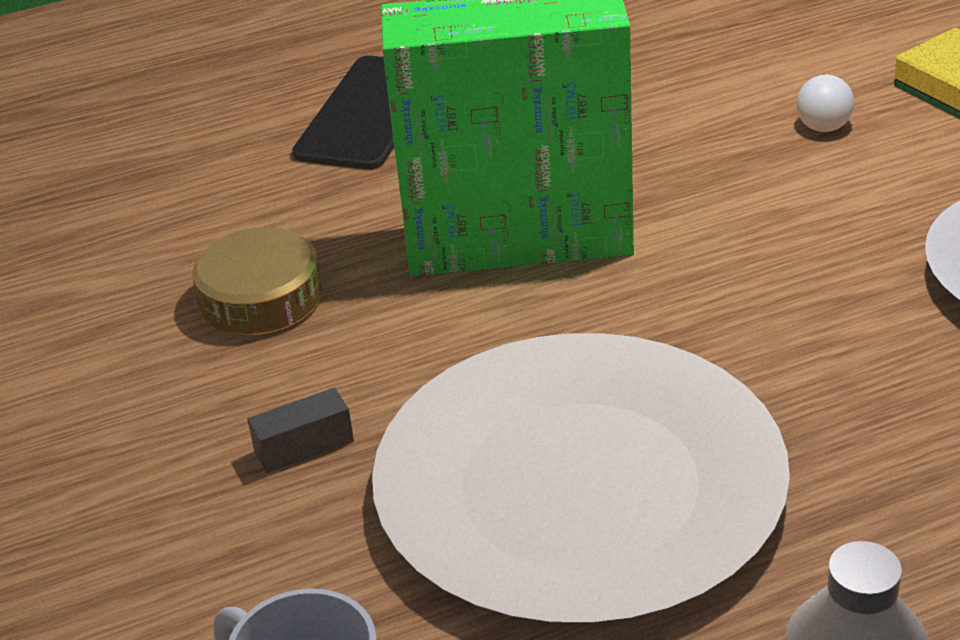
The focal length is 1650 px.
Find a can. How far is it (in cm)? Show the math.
Pixel: (257, 281)
Opposite edges: (196, 291), (319, 271)
Size in the image = sqrt((319 - 196)^2 + (291 - 271)^2) = 125 px
Real size: about 8.3 cm
Distance from the camera = focal length * real size / size in the image = 1650 * 8.3 / 125 = 109.6 cm
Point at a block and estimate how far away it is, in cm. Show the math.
Pixel: (300, 429)
Opposite edges: (253, 446), (349, 412)
Size in the image = sqrt((349 - 253)^2 + (446 - 412)^2) = 102 px
Real size: about 6.1 cm
Distance from the camera = focal length * real size / size in the image = 1650 * 6.1 / 102 = 98.7 cm
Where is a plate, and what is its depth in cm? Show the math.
Pixel: (580, 477)
Opposite edges: (372, 477), (789, 477)
Size in the image = 789 - 372 = 417 px
Real size: about 24.1 cm
Distance from the camera = focal length * real size / size in the image = 1650 * 24.1 / 417 = 95.4 cm
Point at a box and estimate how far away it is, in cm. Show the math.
Pixel: (510, 130)
Opposite edges: (394, 140), (631, 118)
Size in the image = sqrt((631 - 394)^2 + (140 - 118)^2) = 238 px
Real size: about 15.6 cm
Distance from the camera = focal length * real size / size in the image = 1650 * 15.6 / 238 = 108.2 cm
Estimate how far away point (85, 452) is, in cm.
103.2
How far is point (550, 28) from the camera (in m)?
1.045
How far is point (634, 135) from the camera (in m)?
1.274
